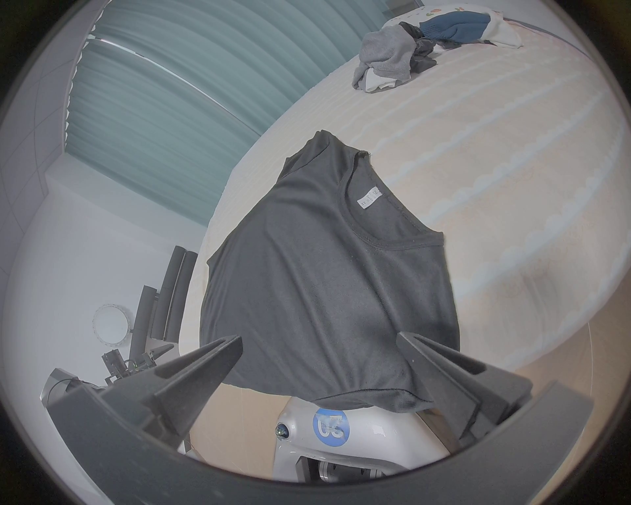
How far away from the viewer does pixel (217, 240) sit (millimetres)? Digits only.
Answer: 659
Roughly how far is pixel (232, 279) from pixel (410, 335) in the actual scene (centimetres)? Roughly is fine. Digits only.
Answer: 40
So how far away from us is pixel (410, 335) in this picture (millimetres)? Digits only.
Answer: 81
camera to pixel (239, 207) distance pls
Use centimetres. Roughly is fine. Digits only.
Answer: 61
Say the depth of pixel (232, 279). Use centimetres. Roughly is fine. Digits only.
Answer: 39
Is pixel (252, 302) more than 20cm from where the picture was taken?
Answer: yes
